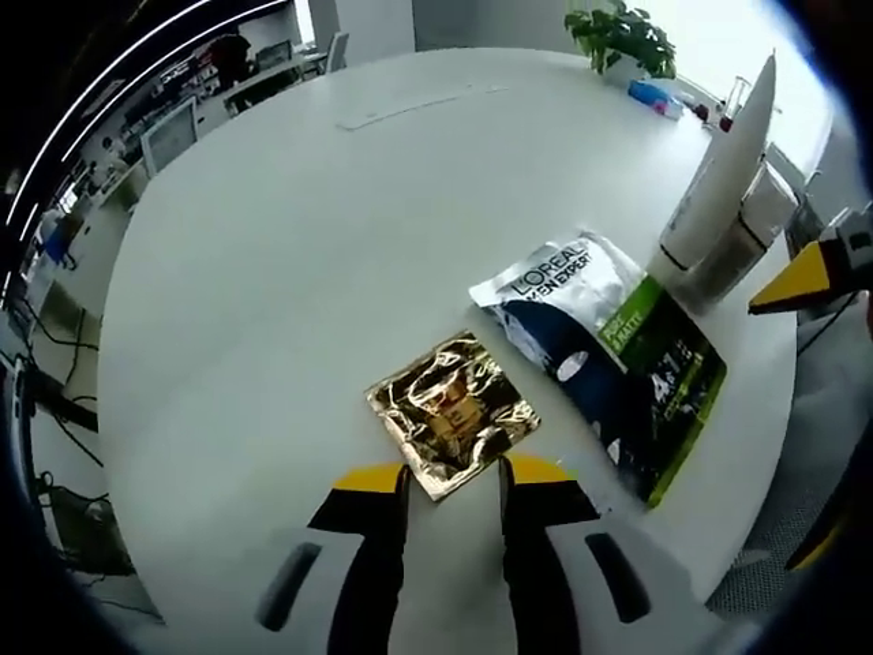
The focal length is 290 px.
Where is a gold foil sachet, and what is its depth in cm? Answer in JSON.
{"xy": [453, 412], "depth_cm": 13.5}
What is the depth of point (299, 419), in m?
0.14
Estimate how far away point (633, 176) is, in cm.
23.4
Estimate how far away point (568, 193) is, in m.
0.21
